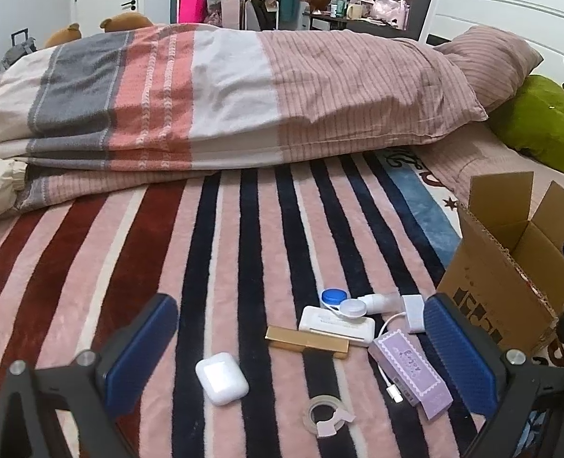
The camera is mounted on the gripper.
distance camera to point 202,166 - 0.496 metres
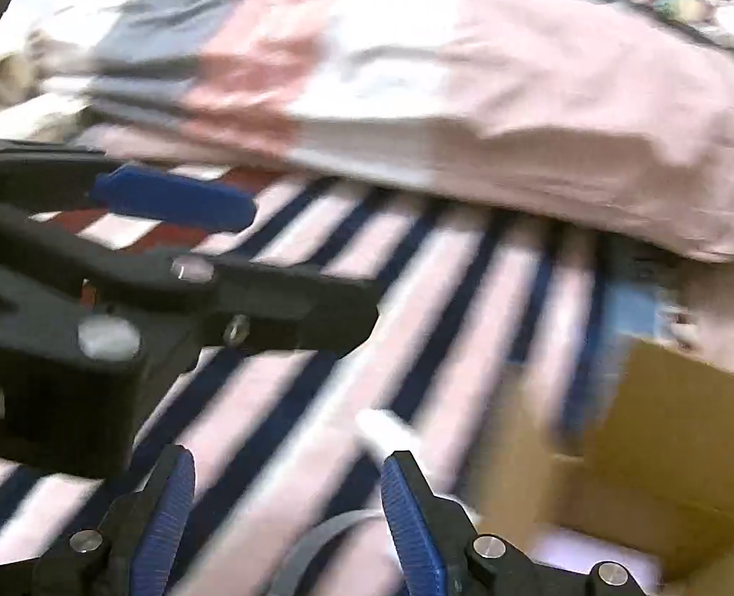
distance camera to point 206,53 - 0.489 metres
